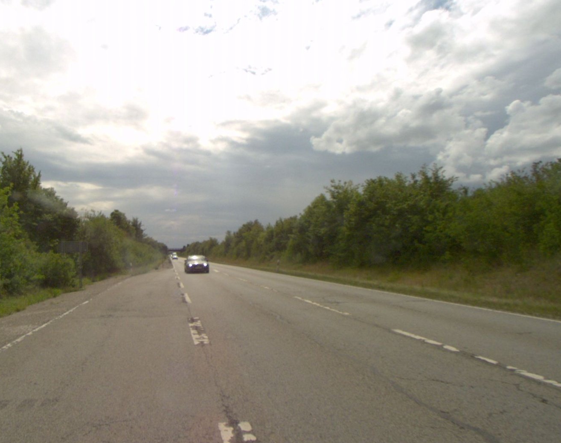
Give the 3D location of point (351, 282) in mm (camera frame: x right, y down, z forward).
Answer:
(3425, 3383, 22558)

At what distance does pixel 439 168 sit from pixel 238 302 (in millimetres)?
17279

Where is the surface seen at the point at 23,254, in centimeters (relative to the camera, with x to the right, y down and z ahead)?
(-1326, 160, 1740)

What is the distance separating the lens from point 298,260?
126 feet

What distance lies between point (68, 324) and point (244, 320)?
4.37 metres

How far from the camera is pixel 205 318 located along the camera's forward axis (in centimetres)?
978

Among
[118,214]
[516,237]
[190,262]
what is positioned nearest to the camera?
[516,237]

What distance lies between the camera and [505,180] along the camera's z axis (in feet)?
76.5

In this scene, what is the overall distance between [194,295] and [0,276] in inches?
308

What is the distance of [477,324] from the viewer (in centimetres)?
992

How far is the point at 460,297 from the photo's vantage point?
16607 mm

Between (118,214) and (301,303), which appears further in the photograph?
(118,214)

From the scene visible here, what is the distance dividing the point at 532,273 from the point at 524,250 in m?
1.03

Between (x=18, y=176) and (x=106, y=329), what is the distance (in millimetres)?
20484

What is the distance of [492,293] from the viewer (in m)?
15.9

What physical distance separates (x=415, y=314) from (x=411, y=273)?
11.7m

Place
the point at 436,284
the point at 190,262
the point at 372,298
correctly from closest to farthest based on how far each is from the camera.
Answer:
the point at 372,298, the point at 436,284, the point at 190,262

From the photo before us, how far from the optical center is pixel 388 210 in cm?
2590

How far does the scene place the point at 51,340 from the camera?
664 centimetres

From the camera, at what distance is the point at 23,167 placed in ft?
73.4

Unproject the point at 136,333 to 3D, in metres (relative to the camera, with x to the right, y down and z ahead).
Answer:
(-3.06, 2.36, 7.58)

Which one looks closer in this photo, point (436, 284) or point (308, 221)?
point (436, 284)

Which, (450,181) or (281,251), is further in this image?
(281,251)
